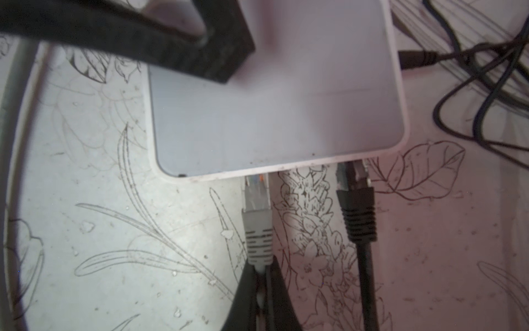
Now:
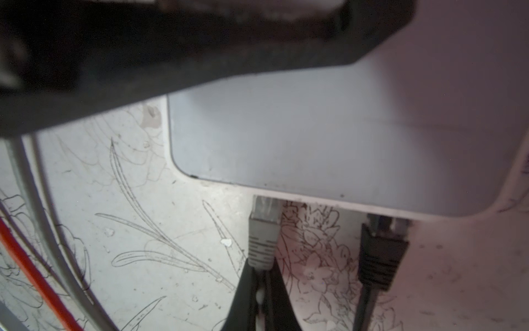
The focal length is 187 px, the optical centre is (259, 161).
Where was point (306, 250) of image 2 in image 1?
[304, 238]
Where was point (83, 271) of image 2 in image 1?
[25, 288]
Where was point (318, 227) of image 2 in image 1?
[315, 214]
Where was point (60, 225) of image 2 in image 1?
[18, 220]
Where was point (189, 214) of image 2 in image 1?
[193, 202]
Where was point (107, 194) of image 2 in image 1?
[101, 180]
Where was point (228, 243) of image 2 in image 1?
[229, 235]
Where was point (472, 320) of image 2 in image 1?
[442, 302]
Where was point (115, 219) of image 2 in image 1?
[100, 210]
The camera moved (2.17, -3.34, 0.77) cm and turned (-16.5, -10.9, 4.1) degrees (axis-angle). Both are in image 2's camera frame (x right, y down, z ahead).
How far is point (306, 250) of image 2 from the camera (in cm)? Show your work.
Same point in image 1: (304, 238)
Lens distortion: small, but non-square pixels can throw off triangulation
Depth by eye ≈ 9.1 cm
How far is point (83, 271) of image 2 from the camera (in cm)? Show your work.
Same point in image 1: (25, 288)
Lens distortion: small, but non-square pixels can throw off triangulation
Depth by eye ≈ 12.7 cm
